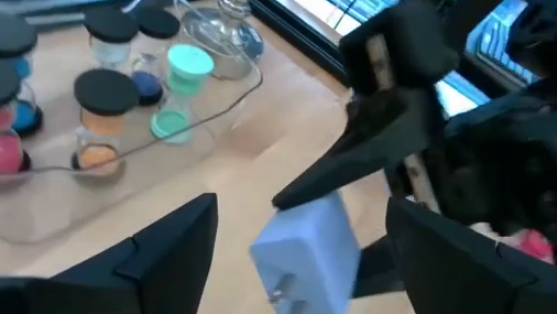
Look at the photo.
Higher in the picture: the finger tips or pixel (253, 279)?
The finger tips.

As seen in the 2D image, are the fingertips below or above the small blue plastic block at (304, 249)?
Above.

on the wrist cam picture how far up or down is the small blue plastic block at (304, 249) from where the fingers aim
32 mm down.

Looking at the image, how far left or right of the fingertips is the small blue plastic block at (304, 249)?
5 mm to the right.

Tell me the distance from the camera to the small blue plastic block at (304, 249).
143 mm.

